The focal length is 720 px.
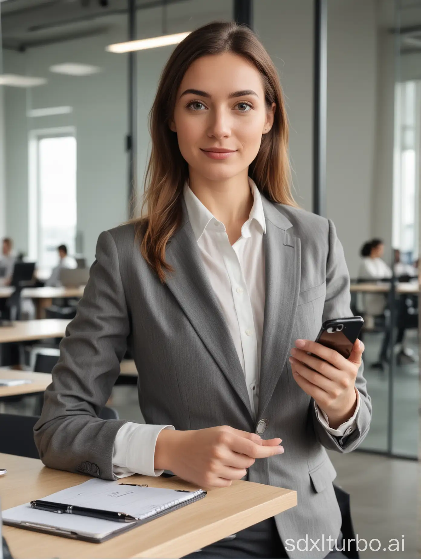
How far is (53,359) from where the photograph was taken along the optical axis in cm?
304

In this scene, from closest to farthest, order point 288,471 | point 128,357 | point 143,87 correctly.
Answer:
point 288,471 → point 128,357 → point 143,87

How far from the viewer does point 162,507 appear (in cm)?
115

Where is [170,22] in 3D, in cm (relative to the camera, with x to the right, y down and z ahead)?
(-33, -210, 586)

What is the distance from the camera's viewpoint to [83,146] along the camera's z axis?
711 centimetres

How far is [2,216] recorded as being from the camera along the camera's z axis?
28.8 feet

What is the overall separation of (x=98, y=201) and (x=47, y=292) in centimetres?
132

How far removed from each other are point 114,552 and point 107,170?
6.03 m

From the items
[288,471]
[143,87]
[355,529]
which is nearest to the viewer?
[288,471]

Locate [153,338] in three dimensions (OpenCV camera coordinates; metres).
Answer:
(-0.12, 0.12, 1.52)

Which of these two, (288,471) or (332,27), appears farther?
(332,27)

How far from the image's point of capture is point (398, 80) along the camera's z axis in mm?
4816

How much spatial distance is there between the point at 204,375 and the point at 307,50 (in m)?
3.87

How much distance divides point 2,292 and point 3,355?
9.66ft

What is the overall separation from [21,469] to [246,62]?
0.99m

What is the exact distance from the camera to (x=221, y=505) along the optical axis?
1.19 metres

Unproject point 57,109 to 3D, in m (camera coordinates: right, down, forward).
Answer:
(-1.60, -1.76, 7.47)

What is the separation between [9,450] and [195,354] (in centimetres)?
77

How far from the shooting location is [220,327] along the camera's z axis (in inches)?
59.2

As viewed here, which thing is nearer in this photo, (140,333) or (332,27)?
(140,333)

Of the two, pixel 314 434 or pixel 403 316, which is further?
pixel 403 316

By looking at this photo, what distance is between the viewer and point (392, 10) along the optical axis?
191 inches

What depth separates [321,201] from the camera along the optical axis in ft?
16.2
